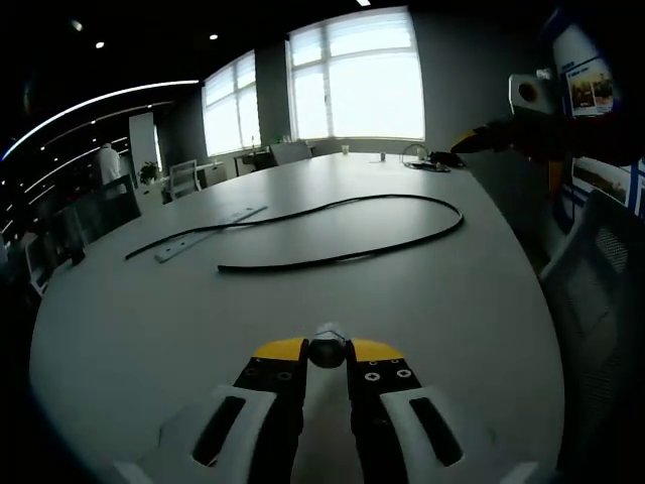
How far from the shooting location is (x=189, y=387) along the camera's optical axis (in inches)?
4.80

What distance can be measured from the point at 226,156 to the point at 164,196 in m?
1.677

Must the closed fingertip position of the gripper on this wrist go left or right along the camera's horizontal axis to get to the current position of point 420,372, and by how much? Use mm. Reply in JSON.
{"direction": "right", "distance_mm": 71}

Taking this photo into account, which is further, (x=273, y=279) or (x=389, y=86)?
(x=389, y=86)

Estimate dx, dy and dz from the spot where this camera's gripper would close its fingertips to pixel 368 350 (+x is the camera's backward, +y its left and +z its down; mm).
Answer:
(21, -17, -7)

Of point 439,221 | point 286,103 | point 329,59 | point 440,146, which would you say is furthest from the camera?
point 286,103

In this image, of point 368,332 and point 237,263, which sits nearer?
point 368,332

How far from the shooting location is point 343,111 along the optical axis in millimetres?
2315

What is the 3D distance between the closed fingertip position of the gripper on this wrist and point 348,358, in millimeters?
17

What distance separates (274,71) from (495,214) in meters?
3.518

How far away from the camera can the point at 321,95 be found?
2.345 meters

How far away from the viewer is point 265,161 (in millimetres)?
2849

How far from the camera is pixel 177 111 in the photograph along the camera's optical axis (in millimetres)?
4258

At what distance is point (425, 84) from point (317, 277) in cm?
240.0

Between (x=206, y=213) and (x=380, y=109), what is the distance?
7.623ft

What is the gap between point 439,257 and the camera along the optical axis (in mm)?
274

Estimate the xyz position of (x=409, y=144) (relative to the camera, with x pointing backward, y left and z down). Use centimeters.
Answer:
(-204.1, -91.8, -109.3)

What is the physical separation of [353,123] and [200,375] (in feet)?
9.024

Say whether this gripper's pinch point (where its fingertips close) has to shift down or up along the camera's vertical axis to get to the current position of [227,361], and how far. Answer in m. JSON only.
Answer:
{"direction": "down", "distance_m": 0.044}

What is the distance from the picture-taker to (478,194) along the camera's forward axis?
57.5 centimetres

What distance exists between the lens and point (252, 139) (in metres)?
3.384

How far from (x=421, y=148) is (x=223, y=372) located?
2385mm

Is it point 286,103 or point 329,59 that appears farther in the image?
point 286,103

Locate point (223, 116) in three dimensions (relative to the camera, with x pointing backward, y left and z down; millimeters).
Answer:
(-3566, 2181, -2713)

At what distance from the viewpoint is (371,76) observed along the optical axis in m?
1.895

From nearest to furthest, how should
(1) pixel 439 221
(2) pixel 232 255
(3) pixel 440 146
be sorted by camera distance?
1. (2) pixel 232 255
2. (1) pixel 439 221
3. (3) pixel 440 146

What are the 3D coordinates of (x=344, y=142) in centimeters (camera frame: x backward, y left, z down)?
(-246.3, -22.7, -127.3)
